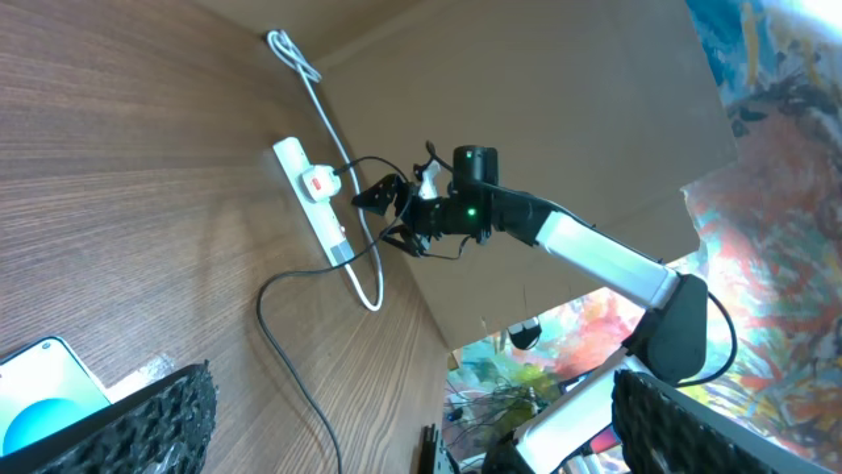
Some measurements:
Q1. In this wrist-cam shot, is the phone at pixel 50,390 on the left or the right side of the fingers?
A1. Left.

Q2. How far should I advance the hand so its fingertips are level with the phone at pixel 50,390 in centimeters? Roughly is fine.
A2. ~9 cm.

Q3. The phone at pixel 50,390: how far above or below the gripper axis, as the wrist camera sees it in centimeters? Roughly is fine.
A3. 10 cm down.

